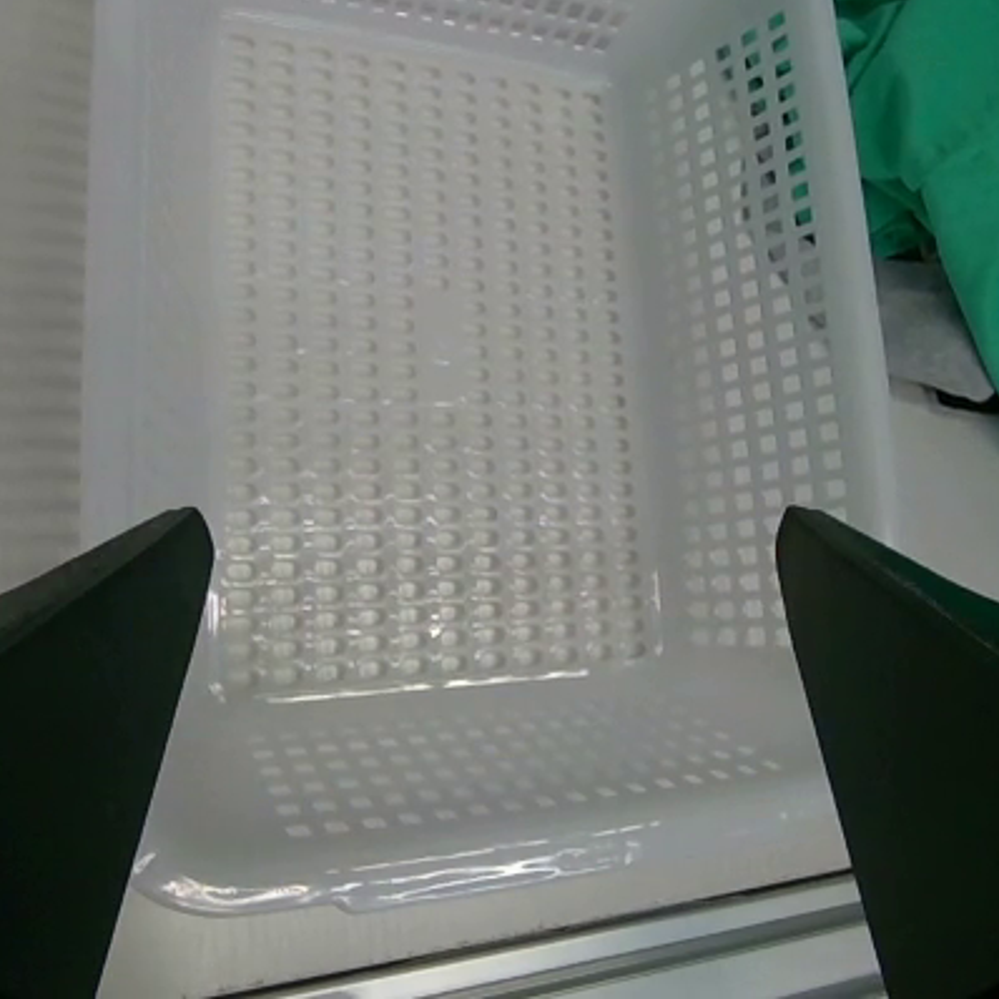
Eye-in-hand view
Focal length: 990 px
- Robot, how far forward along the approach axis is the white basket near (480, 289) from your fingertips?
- 218 mm more.
